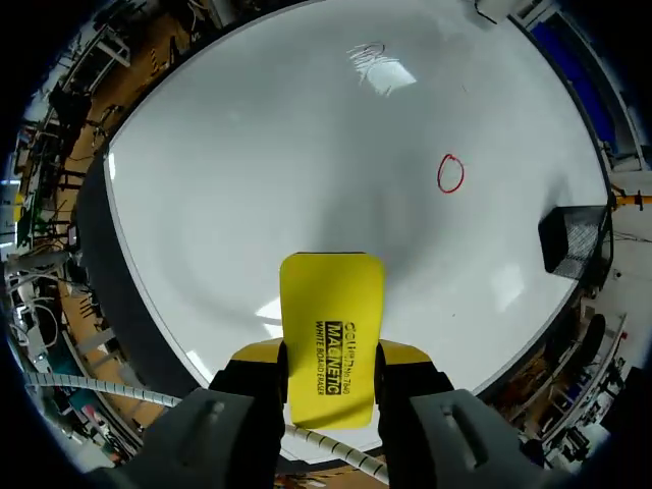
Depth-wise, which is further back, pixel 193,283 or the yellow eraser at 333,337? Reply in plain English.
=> In this photo, of pixel 193,283 and the yellow eraser at 333,337, the more distant one is pixel 193,283.
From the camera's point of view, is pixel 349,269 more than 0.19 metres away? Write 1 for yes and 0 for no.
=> 0
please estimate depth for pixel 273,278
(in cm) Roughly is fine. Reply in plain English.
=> Pixel 273,278 has a depth from the camera of 18 centimetres.
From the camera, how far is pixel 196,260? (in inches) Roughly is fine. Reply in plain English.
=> The range from the camera to pixel 196,260 is 7 inches.
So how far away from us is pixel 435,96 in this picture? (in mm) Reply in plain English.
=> Relative to the camera, pixel 435,96 sits at a depth of 157 millimetres.
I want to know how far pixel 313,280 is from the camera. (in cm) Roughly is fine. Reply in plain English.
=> The estimated depth of pixel 313,280 from the camera is 10 centimetres.
